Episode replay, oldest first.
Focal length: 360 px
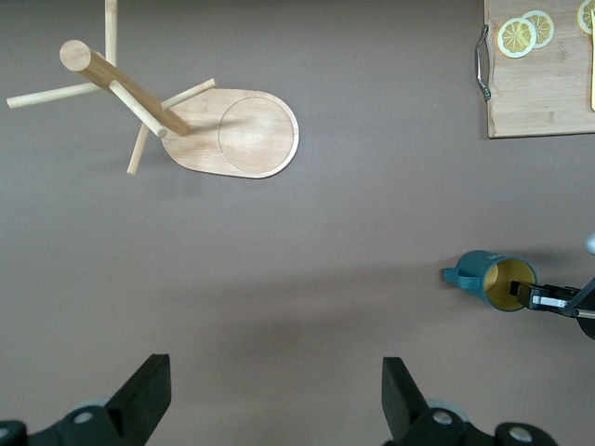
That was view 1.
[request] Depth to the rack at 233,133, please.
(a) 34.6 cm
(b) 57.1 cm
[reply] b
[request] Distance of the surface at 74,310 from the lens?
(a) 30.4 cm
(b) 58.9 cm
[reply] b
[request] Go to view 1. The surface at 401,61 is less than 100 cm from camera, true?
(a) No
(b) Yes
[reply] b
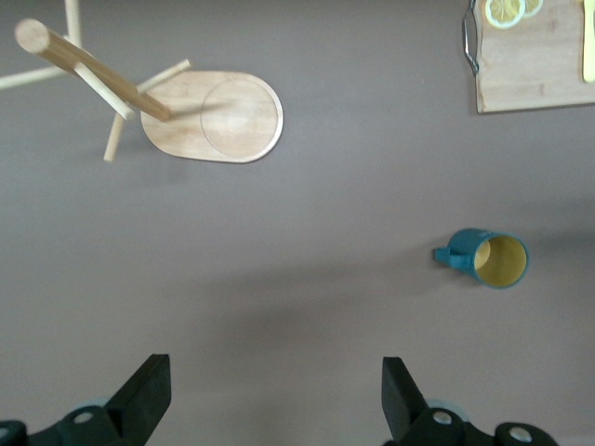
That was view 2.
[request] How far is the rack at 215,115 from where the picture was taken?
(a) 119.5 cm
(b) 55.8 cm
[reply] b
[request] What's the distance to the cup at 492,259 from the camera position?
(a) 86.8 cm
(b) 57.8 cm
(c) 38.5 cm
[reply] b
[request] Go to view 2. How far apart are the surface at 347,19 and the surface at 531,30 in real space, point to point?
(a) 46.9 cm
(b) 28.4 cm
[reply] b
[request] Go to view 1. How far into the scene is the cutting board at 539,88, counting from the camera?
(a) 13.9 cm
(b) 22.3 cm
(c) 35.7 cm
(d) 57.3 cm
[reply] d
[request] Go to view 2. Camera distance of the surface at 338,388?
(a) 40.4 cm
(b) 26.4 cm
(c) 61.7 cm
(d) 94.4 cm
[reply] c
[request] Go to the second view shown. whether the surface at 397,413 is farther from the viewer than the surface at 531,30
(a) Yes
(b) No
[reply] b
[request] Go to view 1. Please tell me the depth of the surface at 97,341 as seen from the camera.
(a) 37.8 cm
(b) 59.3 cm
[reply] b
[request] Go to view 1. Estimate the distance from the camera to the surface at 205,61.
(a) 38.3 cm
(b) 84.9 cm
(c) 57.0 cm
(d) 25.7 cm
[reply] c
